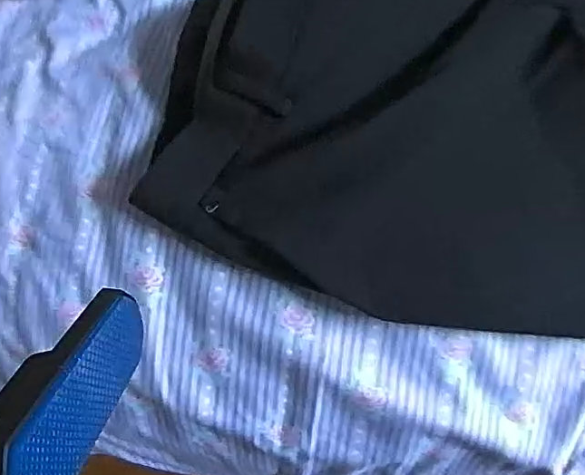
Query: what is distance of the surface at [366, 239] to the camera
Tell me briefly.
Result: The scene depth at the surface at [366, 239] is 33.0cm.
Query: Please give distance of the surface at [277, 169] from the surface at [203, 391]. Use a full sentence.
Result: The vector from the surface at [277, 169] to the surface at [203, 391] has a length of 15.5cm.
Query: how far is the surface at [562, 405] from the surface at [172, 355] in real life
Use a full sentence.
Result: Measured in 3D, the distance from the surface at [172, 355] to the surface at [562, 405] is 26.1cm.
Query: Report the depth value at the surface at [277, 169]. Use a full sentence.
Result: The range from the camera to the surface at [277, 169] is 33.4cm.
